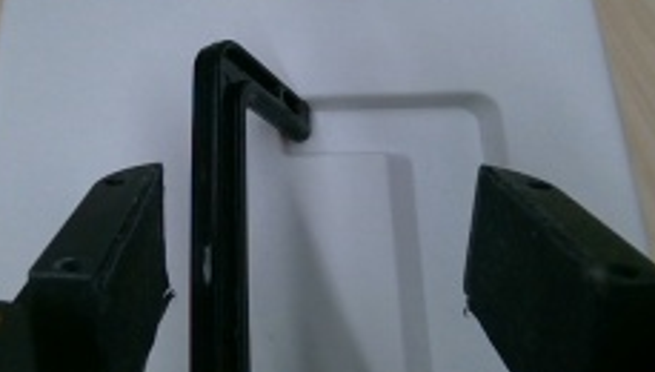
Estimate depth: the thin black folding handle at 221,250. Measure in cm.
Estimated at 9.2cm.
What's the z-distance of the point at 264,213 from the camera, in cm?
Roughly 16.1cm from the viewpoint.
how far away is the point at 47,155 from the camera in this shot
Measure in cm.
About 16.1cm from the camera.
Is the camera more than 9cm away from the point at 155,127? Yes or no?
Yes
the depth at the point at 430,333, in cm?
15.9cm from the camera.
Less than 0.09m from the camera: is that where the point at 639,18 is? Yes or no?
No
